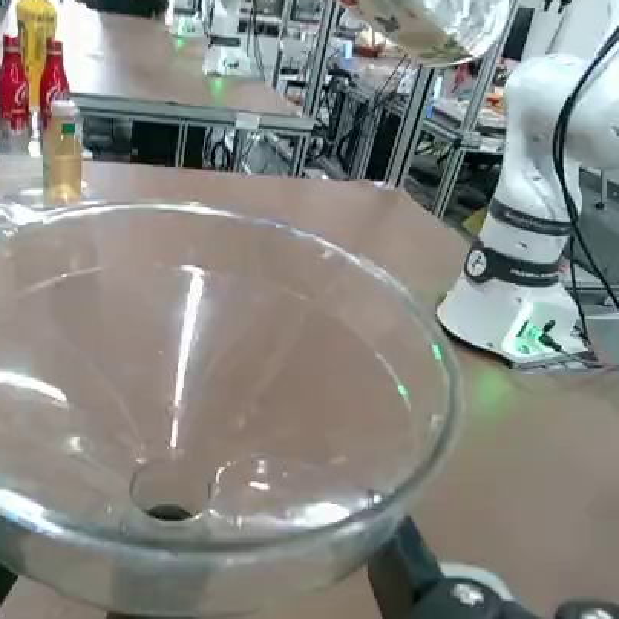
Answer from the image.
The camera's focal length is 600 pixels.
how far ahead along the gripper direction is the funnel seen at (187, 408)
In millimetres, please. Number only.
27
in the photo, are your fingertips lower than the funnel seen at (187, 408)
yes
